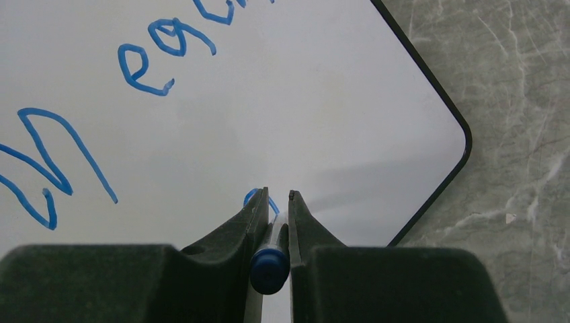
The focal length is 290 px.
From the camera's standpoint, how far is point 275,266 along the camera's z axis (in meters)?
0.08

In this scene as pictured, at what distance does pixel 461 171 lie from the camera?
0.25 meters

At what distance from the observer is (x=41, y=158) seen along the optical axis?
15.5 centimetres

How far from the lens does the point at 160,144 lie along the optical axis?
17.0 cm

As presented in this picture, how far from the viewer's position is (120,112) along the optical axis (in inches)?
6.37

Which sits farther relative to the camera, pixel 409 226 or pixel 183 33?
pixel 409 226

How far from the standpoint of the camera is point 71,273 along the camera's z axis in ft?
0.11

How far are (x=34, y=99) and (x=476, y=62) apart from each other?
1.148ft

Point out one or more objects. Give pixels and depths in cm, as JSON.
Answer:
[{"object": "blue marker", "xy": [270, 266], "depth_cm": 7.9}]

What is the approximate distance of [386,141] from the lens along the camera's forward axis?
0.687 ft

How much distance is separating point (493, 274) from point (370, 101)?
0.541 ft

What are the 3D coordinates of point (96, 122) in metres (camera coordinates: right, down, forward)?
(-0.107, -0.021, 0.160)

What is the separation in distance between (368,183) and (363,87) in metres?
0.07

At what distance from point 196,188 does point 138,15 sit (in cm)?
10.2

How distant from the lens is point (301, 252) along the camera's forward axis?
7.5 cm

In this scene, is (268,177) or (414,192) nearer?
(268,177)

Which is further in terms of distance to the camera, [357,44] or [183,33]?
[357,44]

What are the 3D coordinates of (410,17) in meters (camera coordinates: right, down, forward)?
(0.134, -0.160, 0.324)
